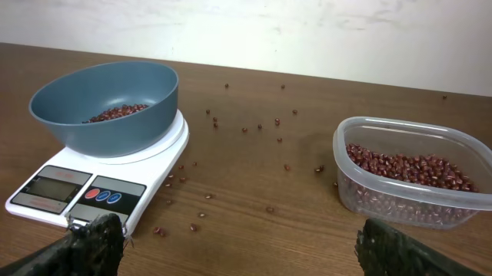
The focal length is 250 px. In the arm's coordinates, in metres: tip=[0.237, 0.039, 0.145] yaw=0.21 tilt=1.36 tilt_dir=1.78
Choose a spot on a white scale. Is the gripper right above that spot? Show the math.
White scale: pixel (82, 187)
Going straight down, the gripper lands: below the picture
Offset right in the picture ≈ -0.187 m
Offset up in the picture ≈ 0.139 m
Picture right, in the arm's axes = (cos(yaw), sin(yaw)) = (cos(0.21), sin(0.21)) = (0.978, 0.208)
Picture up, in the arm's axes = (-sin(yaw), cos(yaw)) = (-0.208, 0.978)
Move = offset right × picture right + offset up × picture up = -0.187 × (0.978, 0.208) + 0.139 × (-0.208, 0.978) = (-0.212, 0.097) m
Target = tip + move = (0.237, 0.039) + (-0.212, 0.097) = (0.025, 0.136) m
Distance to move = √((-0.212)² + 0.097²) = 0.233 m
Lined up (within 0.02 m)? 0.233 ≥ 0.02, so no
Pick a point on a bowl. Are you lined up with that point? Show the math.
Bowl: pixel (104, 87)
Going straight down, the gripper lands: below the picture
Offset right in the picture ≈ -0.211 m
Offset up in the picture ≈ 0.288 m
Picture right, in the arm's axes = (cos(yaw), sin(yaw)) = (cos(0.21), sin(0.21)) = (0.978, 0.208)
Picture up, in the arm's axes = (-sin(yaw), cos(yaw)) = (-0.208, 0.978)
Move = offset right × picture right + offset up × picture up = -0.211 × (0.978, 0.208) + 0.288 × (-0.208, 0.978) = (-0.266, 0.238) m
Target = tip + move = (0.237, 0.039) + (-0.266, 0.238) = (-0.029, 0.277) m
Distance to move = √((-0.266)² + 0.238²) = 0.357 m
Lined up (within 0.02 m)? 0.357 ≥ 0.02, so no
